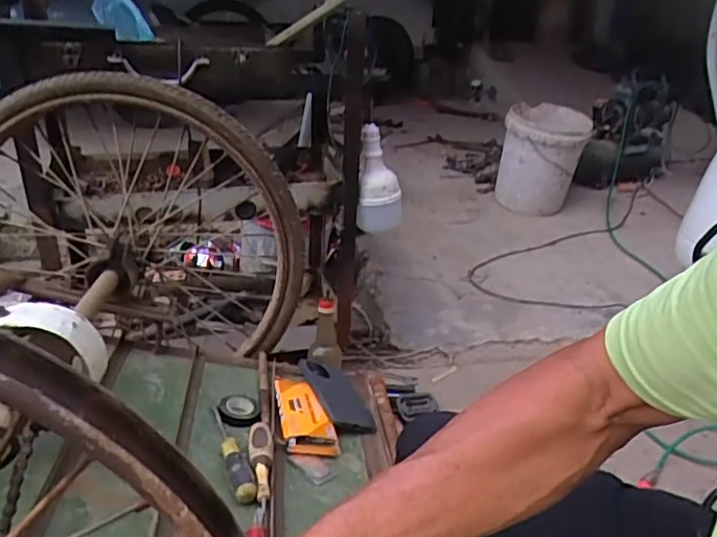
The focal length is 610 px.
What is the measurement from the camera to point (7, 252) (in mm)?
2170

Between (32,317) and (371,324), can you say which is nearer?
(32,317)

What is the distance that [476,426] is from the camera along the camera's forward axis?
17.20 inches

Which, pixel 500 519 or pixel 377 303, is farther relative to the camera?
pixel 377 303

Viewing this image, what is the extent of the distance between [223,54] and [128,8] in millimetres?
189

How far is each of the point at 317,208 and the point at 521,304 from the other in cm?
91.2

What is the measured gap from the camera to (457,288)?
2.043 m

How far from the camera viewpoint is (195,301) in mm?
1612

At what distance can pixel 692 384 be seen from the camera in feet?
1.177

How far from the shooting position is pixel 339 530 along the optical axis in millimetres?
405

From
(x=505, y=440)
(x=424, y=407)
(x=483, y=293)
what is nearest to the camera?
(x=505, y=440)

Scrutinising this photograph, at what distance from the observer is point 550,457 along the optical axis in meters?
0.425

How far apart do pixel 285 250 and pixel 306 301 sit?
80.6 cm

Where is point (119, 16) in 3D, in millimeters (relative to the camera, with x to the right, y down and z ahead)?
(-456, -482, 1166)

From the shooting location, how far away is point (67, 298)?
3.036 feet

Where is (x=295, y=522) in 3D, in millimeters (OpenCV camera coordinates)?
(-75, 301, 721)

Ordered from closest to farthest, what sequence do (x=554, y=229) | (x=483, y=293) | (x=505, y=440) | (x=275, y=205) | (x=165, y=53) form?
(x=505, y=440), (x=275, y=205), (x=165, y=53), (x=483, y=293), (x=554, y=229)

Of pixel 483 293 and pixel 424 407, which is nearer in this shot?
pixel 424 407

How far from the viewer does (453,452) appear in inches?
16.82

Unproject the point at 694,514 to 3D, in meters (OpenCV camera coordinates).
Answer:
(0.306, 0.224, 0.555)

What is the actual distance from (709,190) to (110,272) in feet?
5.116

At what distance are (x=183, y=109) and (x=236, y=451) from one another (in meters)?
0.514

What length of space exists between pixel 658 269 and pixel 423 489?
231.7cm
